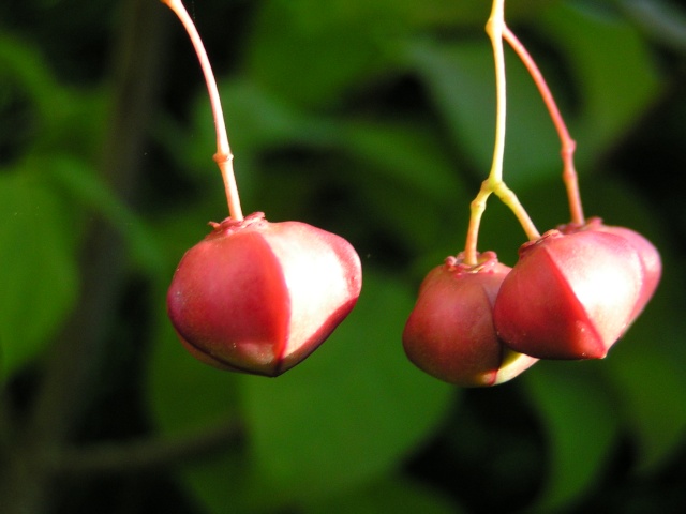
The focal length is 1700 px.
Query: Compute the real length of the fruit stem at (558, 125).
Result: 0.016m
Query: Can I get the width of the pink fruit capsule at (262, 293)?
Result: 0.012m
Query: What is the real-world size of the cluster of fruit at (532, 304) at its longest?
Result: 0.017m
